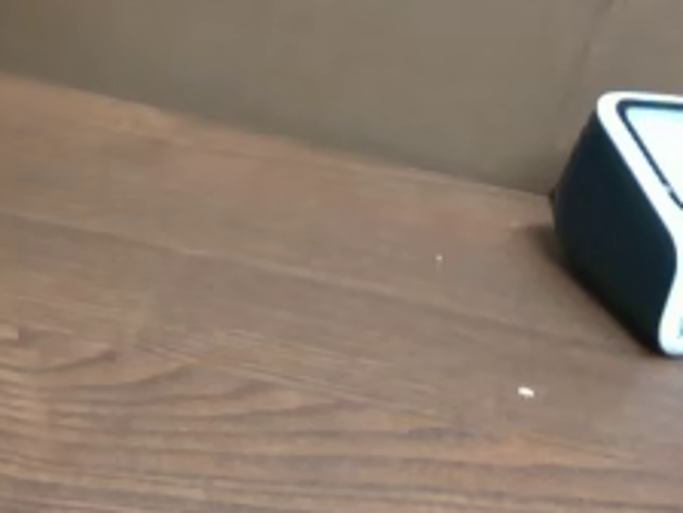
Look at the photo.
> How far does the camera sit from point (373, 248), in metres?
0.523
> Would point (632, 465) be farther from the viewpoint than point (638, 41)?
No
> I'm trying to figure out how much farther back point (111, 68) is than point (7, 361). Any idea, in metres?
0.245
> So how far away from us is point (404, 50) in this picture, in metres?
0.603
> what is distance of point (422, 10) to the camera
In metres, please.
0.592
> Judging from the image, how far is point (638, 41) from point (7, 361), in metres?
0.412
